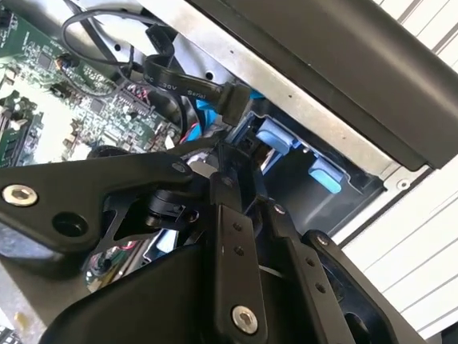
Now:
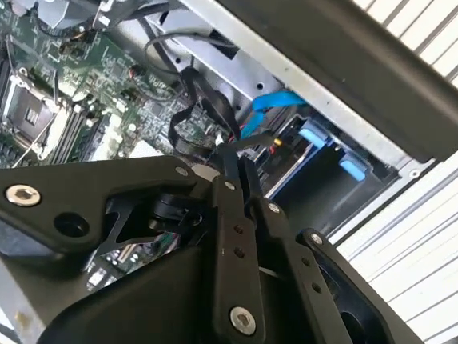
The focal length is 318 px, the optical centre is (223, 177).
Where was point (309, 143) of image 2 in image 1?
[271, 148]
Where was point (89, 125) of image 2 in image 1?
[15, 128]
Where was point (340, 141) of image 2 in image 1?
[308, 144]
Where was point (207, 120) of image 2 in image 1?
[156, 117]
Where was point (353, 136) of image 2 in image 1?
[325, 138]
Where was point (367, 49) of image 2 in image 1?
[340, 21]
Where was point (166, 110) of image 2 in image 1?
[108, 108]
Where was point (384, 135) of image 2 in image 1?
[366, 137]
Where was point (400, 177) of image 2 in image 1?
[385, 188]
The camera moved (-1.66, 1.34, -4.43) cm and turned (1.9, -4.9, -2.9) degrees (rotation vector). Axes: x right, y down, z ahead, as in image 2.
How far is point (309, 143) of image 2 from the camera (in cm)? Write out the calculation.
Match in image 1: (271, 148)
Lens distortion: small
Corrected for the turn = (271, 148) rotated by (-1.9, 4.9, 2.9) degrees = (300, 161)
Parallax in y = 161 - 143 = 18 px
Pixels from centre = 161 - 177 = -16 px
Depth = (focal length · move down - pixels from centre · move ahead) / parallax = (318 · 1.34 - (-16) · (-4.43)) / 18 = (426.12 - 70.88) / 18 = 355.24 / 18 = 19.7 cm
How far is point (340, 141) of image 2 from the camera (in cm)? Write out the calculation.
Match in image 1: (308, 144)
Lens distortion: small
Corrected for the turn = (308, 144) rotated by (-1.9, 4.9, 2.9) degrees = (339, 159)
Parallax in y = 159 - 141 = 18 px
Pixels from centre = 159 - 177 = -18 px
Depth = (focal length · move down - pixels from centre · move ahead) / parallax = (318 · 1.34 - (-18) · (-4.43)) / 18 = (426.12 - 79.74) / 18 = 346.38 / 18 = 19.2 cm
